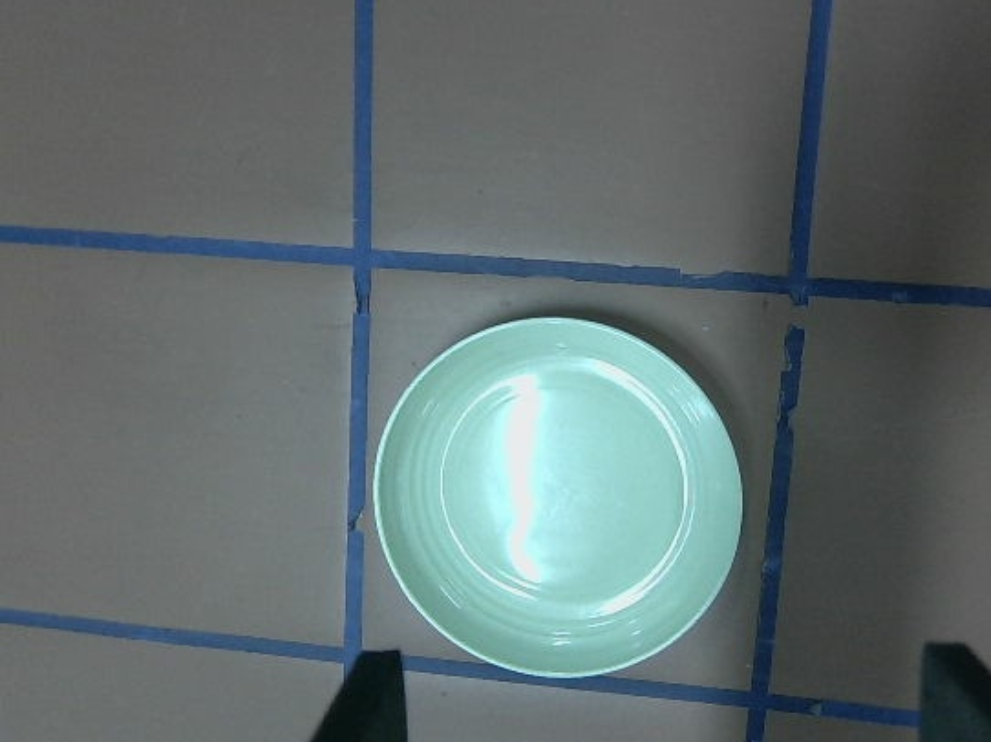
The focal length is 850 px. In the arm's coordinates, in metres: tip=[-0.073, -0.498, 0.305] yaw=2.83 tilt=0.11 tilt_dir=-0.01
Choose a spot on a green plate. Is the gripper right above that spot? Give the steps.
Green plate: at (558, 498)
Where the gripper would land: (670, 390)
Error right in the image ≈ -0.064 m
Error up in the image ≈ -0.064 m
Image right, in the arm's axes = (cos(yaw), sin(yaw)) = (cos(2.83), sin(2.83)) = (-0.952, 0.307)
Image up, in the arm's axes = (-sin(yaw), cos(yaw)) = (-0.307, -0.952)
Move = error right × image right + error up × image up = -0.064 × (-0.952, 0.307) + (-0.064) × (-0.307, -0.952) = (0.081, 0.041) m
Goal = tip + move = (-0.073, -0.498) + (0.081, 0.041) = (0.008, -0.457) m
Distance to move = √(0.081² + 0.041²) = 0.091 m
Lined up (within 0.02 m)? 0.091 ≥ 0.02, so no
